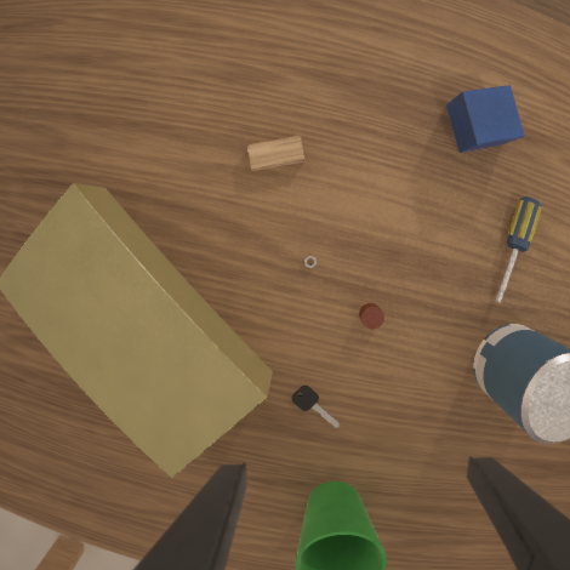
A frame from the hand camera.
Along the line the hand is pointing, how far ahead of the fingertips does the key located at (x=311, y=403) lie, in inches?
approx. 10.7in
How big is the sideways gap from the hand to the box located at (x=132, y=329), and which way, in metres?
0.153m left
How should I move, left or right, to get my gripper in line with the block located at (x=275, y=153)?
left
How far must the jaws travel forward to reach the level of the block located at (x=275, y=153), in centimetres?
approx. 25.9cm
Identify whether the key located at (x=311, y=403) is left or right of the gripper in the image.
left
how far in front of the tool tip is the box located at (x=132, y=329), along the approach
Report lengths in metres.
approx. 0.207m
